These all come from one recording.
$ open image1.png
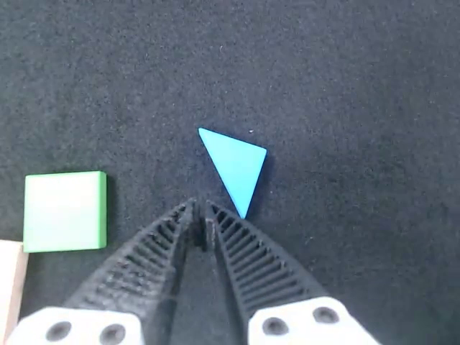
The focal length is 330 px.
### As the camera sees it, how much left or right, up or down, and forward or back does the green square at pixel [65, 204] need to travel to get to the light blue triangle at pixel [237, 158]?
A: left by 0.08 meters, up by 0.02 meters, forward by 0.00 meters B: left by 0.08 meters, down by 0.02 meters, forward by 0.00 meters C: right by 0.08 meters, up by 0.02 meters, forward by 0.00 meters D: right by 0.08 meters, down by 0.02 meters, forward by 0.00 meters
C

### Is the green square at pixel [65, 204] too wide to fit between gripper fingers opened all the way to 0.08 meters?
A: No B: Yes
A

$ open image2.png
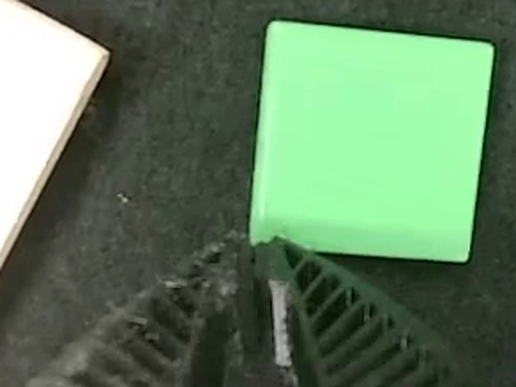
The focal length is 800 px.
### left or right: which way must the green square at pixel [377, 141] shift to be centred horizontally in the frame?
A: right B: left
B

